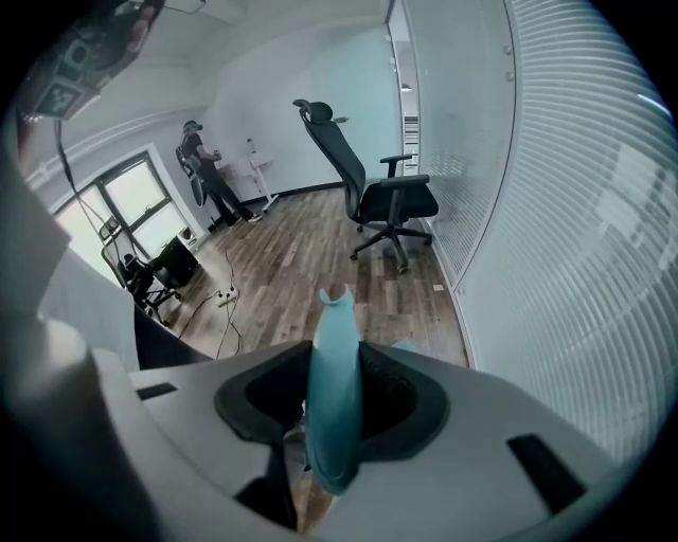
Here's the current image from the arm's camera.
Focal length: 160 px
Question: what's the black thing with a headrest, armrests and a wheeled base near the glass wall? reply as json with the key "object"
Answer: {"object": "office chair"}

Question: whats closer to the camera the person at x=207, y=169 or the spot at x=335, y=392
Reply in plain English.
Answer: Measured from the camera, the closer of the person at x=207, y=169 and the spot at x=335, y=392 is the spot at x=335, y=392.

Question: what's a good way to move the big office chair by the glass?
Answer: push it gently so it rolls on its wheels

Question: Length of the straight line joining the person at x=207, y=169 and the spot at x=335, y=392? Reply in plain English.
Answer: The person at x=207, y=169 and the spot at x=335, y=392 are 284 cm apart.

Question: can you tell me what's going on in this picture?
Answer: a gripper holds a long teal plastic object in a wood-floored office room, with black chairs, cables on the floor and a person standing by a small table at the back.

